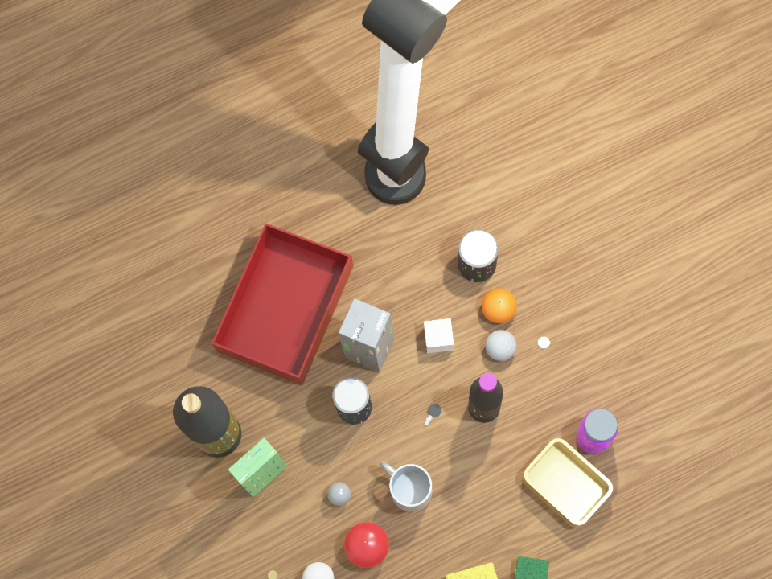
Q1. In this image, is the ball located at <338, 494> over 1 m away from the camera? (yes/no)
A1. yes

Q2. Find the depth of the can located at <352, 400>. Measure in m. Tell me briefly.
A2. 2.59 m from the camera.

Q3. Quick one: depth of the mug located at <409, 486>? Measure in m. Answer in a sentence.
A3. The camera is 2.66 m from the mug located at <409, 486>.

